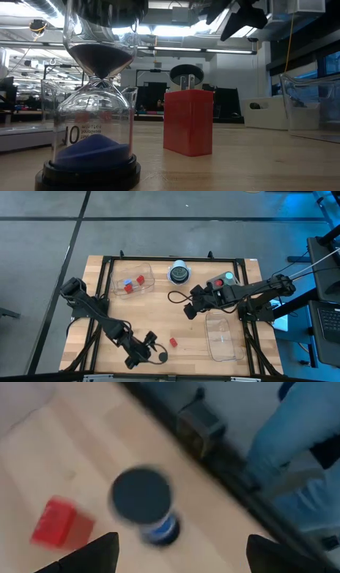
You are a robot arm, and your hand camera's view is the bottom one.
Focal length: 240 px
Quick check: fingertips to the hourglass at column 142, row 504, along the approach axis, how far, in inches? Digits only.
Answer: 2.2
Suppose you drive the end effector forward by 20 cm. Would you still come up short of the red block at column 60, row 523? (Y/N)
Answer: N
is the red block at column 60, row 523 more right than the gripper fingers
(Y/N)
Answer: N
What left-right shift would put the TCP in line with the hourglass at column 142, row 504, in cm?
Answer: 2.2 to the left
